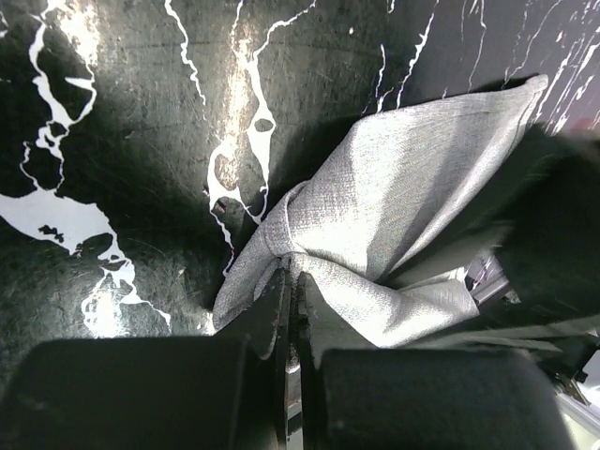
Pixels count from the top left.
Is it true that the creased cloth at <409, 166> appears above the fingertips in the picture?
Yes.

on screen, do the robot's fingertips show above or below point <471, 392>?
In the photo, the robot's fingertips are above point <471, 392>.

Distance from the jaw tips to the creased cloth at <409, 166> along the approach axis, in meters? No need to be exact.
0.06 meters along the approach axis.

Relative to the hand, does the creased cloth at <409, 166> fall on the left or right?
My answer: right.

